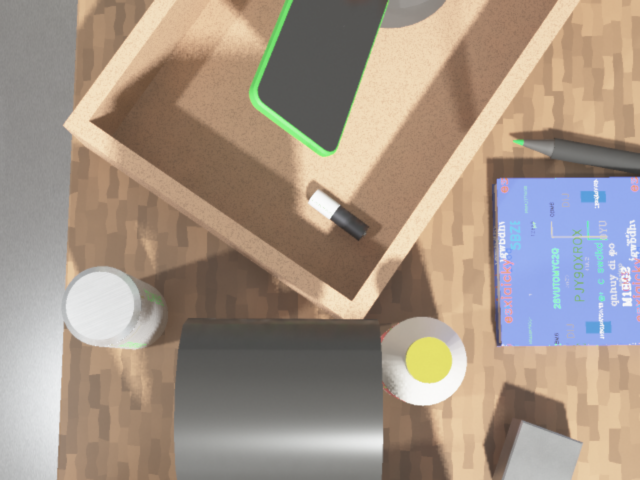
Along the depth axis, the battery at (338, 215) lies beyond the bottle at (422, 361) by 14.1 centimetres.
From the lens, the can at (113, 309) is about 70.0 centimetres away.
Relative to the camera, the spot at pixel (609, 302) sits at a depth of 81.0 centimetres.
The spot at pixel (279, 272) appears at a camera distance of 76.2 centimetres.
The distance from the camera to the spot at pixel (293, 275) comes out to 76.2 centimetres.
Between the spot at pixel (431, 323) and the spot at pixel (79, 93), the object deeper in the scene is the spot at pixel (79, 93).
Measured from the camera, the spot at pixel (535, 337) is 80.6 centimetres away.
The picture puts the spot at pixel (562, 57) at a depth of 85.8 centimetres.
